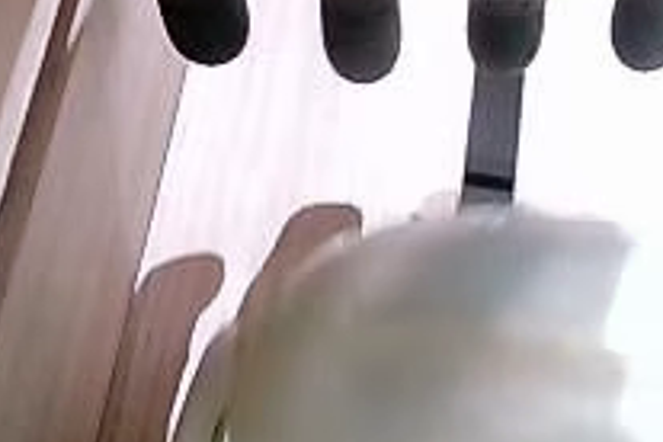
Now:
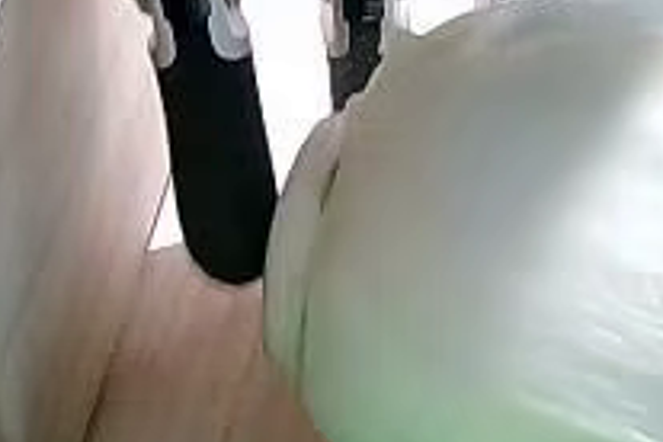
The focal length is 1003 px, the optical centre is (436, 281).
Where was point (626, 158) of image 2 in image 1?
[518, 426]
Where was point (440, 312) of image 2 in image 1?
out of view
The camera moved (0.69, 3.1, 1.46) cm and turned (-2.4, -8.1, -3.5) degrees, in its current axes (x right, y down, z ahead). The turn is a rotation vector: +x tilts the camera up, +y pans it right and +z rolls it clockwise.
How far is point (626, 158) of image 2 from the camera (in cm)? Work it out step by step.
In image 1: (518, 426)
Lens distortion: small
Corrected for the turn = (518, 426) rotated by (2.4, 8.1, 3.5) degrees = (655, 395)
Disparity in y = 395 − 158 = 237 px
Pixels from centre = 395 − 281 = 114 px
Depth = (focal length × move down − pixels from centre × move ahead) / disparity = (1003 × 3.1 − 114 × 1.46) / 237 = (3109.3 − 166.44) / 237 = 2942.86 / 237 = 12.4 cm
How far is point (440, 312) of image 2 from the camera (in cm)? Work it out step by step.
In image 1: out of view, so can't triangulate
Depth by eye ≈ 12.2 cm
